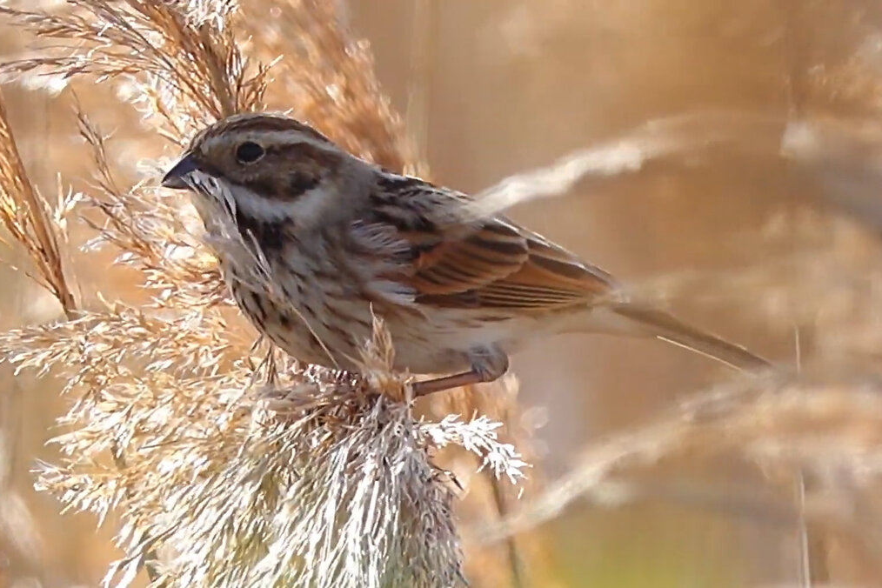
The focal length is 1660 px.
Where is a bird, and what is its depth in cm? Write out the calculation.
Location: (390, 262)
Opposite edges: (161, 183), (762, 367)
Size in the image = sqrt((762 - 161)**2 + (367 - 183)**2) = 629 px
Physical size ~ 14.2 cm
Distance = focal length * physical size / size in the image = 1660 * 14.2 / 629 = 37.5 cm
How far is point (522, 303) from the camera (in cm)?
39.4
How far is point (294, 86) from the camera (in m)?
0.371
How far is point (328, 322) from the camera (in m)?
0.361
